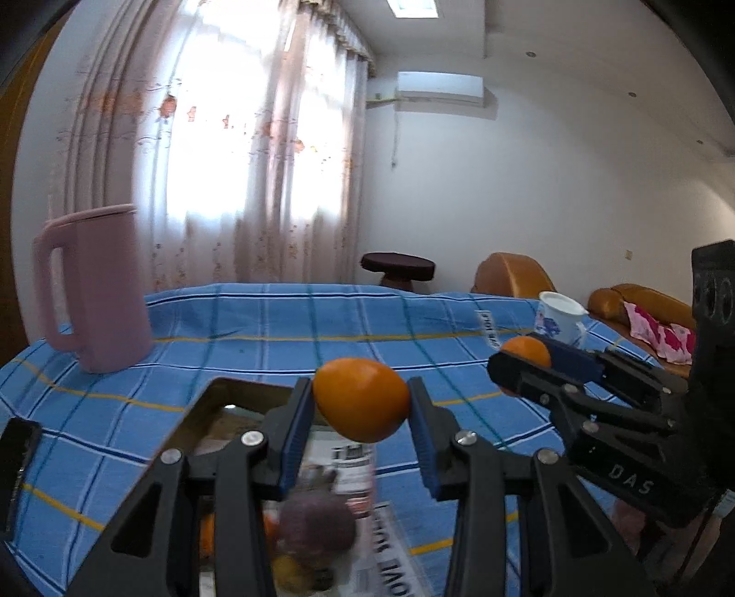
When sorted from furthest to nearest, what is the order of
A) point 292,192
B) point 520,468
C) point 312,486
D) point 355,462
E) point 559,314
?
point 292,192 → point 559,314 → point 355,462 → point 312,486 → point 520,468

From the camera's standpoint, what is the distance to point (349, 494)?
180 millimetres

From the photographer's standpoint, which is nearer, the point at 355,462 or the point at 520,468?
the point at 520,468

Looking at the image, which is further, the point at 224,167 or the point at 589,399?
the point at 224,167

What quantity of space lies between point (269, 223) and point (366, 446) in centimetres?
142.4

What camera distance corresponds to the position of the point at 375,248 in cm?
265.9

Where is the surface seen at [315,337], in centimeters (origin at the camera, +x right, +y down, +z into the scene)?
(-6.6, 3.5, 41.7)

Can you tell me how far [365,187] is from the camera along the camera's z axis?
99.06 inches

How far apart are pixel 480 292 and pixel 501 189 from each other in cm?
108.1

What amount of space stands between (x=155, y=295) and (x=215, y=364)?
22.0 centimetres

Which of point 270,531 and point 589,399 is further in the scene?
point 270,531

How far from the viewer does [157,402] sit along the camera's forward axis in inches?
9.32

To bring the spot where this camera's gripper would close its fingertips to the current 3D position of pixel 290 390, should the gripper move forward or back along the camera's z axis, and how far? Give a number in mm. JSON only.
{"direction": "forward", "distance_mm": 104}

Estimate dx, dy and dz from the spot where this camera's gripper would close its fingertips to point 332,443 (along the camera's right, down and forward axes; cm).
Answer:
(-2.4, 8.1, 10.2)

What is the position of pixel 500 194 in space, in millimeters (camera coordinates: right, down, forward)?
(1272, -1080, 2149)

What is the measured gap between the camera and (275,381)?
1.026 ft

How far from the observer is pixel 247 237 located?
1.333 meters

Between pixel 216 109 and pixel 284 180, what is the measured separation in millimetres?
636

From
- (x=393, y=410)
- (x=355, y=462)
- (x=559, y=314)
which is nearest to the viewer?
(x=393, y=410)

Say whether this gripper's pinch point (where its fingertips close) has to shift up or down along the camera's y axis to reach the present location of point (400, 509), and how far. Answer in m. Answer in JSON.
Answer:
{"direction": "down", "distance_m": 0.111}

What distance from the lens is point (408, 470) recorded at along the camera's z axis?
0.211m

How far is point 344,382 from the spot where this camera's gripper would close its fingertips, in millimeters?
29

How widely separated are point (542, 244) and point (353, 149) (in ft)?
6.307

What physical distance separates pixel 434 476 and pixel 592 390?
0.435 meters

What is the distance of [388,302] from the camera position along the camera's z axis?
46.7 cm

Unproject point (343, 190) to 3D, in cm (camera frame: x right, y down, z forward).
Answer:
(-13.5, -103.8, 219.2)

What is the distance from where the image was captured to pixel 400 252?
260.5 cm
